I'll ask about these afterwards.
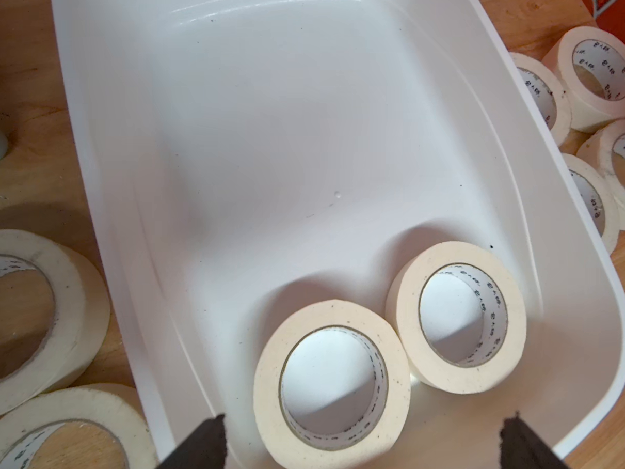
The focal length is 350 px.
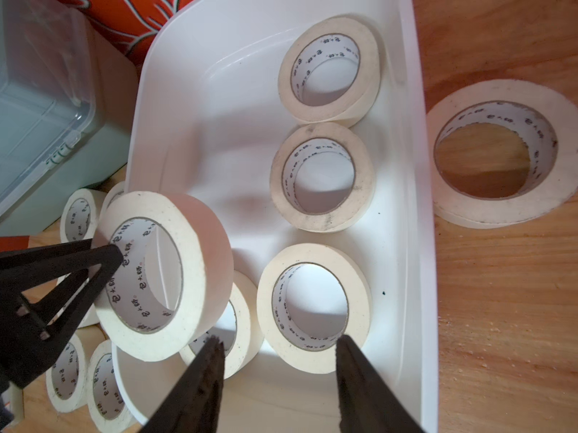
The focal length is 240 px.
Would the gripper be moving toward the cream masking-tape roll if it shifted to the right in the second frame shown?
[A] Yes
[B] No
[A]
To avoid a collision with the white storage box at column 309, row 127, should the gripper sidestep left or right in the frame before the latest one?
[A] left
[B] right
[B]
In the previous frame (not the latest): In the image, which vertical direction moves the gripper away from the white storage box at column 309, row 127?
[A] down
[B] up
[A]
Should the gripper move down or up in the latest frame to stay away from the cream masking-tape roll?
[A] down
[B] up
[A]
